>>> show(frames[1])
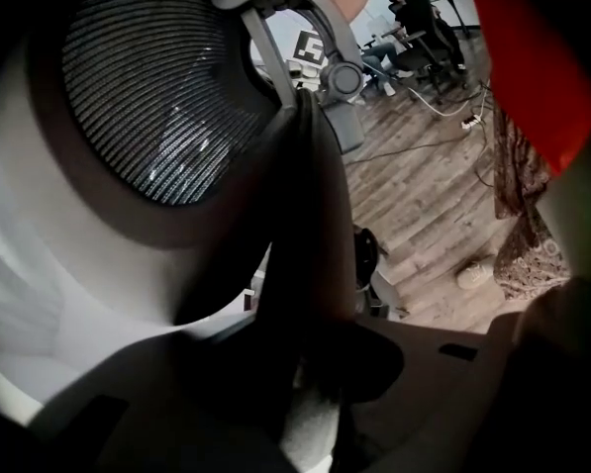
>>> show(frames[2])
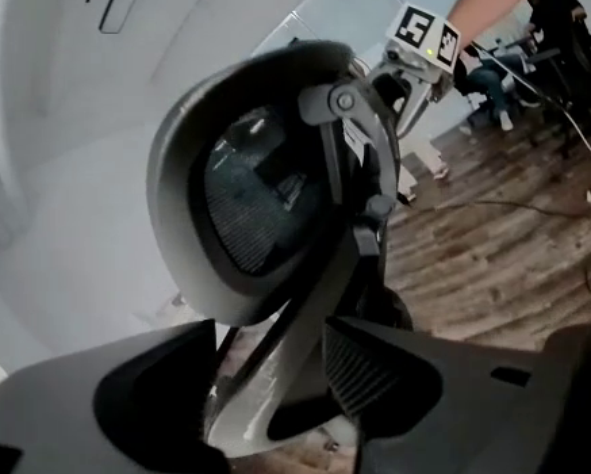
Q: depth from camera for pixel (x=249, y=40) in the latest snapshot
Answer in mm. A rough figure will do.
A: 1940
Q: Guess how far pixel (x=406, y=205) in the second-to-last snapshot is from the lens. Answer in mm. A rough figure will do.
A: 880
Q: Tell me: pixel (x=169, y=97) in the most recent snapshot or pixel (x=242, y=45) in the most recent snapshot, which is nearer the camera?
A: pixel (x=242, y=45) in the most recent snapshot
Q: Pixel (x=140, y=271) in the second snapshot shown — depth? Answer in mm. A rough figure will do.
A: 1519
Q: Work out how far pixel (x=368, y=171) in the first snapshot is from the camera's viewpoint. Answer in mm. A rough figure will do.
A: 1208
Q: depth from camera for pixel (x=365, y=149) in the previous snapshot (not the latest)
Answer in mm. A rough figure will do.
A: 1314
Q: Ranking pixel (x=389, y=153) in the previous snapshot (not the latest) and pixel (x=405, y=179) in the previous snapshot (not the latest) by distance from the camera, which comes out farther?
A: pixel (x=389, y=153) in the previous snapshot (not the latest)
